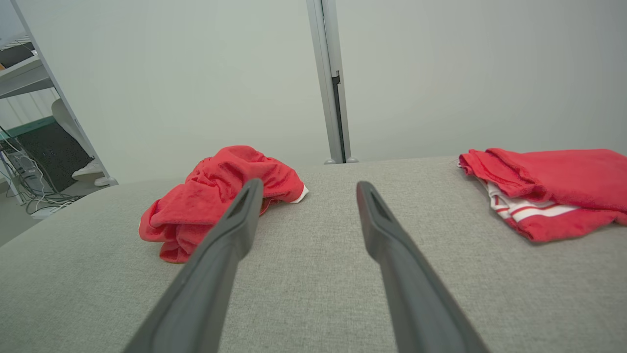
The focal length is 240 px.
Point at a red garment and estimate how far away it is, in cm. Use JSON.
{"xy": [181, 216], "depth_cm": 23.4}
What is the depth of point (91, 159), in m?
1.864
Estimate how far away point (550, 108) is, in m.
0.564
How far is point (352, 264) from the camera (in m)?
0.231
